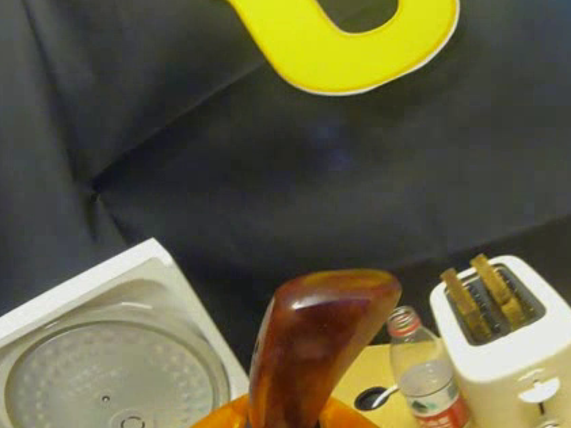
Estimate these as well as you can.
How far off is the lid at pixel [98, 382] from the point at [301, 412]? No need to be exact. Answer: ~282 millimeters.
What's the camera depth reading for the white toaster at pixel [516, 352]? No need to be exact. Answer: ~333 millimeters.
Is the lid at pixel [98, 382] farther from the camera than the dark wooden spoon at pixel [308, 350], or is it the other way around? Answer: The lid.
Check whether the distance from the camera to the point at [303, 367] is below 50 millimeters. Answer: Nope.
